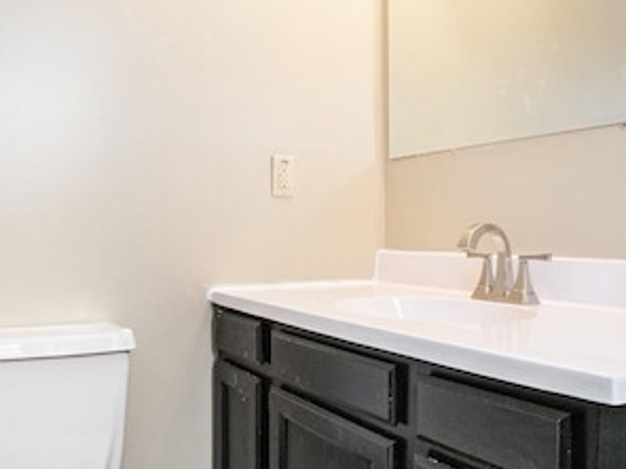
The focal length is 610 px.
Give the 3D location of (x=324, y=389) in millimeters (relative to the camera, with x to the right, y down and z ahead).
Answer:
(18, 309, 1217)

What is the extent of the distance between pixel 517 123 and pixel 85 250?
1.13 meters

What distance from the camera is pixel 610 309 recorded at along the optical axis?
1.31 m

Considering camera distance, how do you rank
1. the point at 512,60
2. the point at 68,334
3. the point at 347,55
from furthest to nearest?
the point at 347,55 > the point at 512,60 > the point at 68,334

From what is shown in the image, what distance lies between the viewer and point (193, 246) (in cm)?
165

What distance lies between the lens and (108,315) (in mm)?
1530

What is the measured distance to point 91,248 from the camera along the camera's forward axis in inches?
59.3

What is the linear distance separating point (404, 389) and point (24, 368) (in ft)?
2.64

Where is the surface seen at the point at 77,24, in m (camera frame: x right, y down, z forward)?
(-0.61, -0.54, 1.49)

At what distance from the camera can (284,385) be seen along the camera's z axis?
4.48 ft

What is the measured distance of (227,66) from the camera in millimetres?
1689

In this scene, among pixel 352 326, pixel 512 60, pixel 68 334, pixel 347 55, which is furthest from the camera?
pixel 347 55

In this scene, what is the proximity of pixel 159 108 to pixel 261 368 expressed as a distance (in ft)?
2.41

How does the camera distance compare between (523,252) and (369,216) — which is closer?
(523,252)

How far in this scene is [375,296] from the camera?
1596mm

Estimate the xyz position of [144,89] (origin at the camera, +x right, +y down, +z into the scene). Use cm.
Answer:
(-45, -39, 157)

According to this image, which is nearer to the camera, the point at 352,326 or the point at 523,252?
the point at 352,326

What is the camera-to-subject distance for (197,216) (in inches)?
64.9

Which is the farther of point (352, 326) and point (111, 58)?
point (111, 58)

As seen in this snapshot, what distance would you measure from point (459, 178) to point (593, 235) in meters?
0.41

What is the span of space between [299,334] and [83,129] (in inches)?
30.0

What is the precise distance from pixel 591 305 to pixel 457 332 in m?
0.49

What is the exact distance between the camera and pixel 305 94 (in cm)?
182
